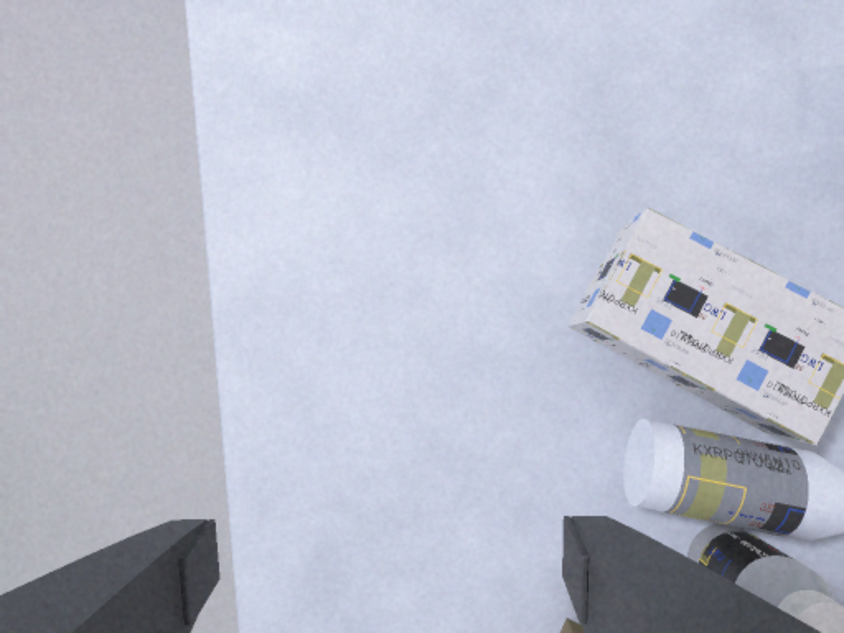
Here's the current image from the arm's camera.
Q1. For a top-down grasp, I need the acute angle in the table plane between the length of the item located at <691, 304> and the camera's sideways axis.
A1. approximately 29 deg

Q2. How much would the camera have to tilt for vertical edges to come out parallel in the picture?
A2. approximately 85 deg

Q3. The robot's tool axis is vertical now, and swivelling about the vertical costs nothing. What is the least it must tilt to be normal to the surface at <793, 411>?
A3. approximately 0 deg

